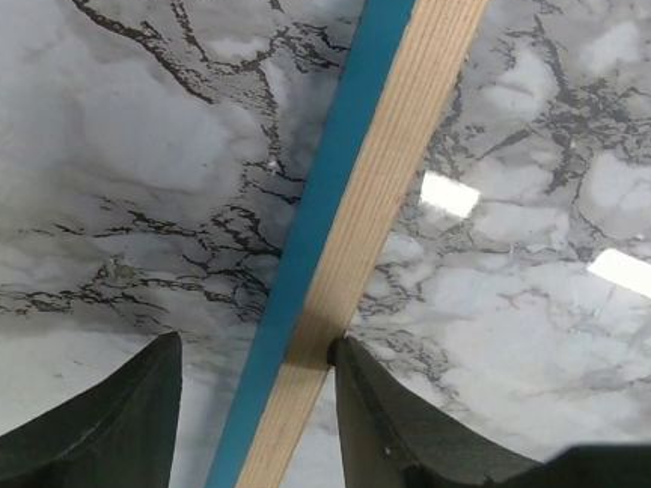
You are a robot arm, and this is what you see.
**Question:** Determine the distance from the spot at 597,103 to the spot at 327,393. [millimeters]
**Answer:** 112 millimeters

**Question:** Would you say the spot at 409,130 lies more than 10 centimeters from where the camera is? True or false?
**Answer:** True

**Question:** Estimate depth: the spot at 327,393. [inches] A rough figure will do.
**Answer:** 7 inches

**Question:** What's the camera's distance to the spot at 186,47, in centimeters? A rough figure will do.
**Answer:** 12 centimeters

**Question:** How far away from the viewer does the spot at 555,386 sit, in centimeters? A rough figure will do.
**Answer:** 22 centimeters

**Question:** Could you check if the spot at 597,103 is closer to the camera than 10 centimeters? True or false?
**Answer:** False

